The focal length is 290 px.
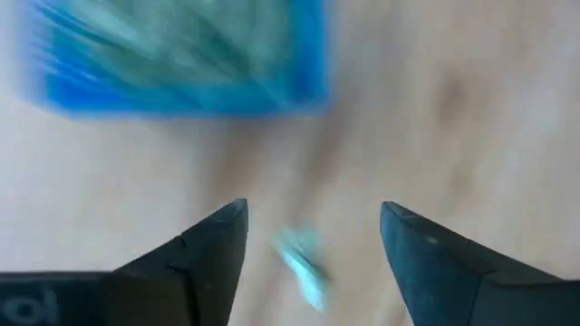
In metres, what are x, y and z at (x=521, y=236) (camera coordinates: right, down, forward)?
(0.175, 0.054, 0.221)

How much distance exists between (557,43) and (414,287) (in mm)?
229

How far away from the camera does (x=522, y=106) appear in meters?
0.21

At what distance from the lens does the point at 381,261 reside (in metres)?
0.23

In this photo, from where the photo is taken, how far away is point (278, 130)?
0.21m

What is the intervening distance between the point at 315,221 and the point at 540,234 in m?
0.17

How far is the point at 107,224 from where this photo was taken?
8.86 inches

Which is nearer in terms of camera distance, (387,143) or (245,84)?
(245,84)

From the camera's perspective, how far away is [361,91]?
21.1cm

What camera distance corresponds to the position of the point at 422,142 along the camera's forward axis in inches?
8.46

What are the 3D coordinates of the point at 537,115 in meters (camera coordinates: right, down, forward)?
(0.179, -0.037, 0.211)

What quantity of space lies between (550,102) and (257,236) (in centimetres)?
23.6

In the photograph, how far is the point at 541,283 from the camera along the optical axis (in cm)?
4.7

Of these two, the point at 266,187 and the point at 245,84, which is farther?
the point at 266,187

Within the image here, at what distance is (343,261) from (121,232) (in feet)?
0.57

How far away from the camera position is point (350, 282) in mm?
227
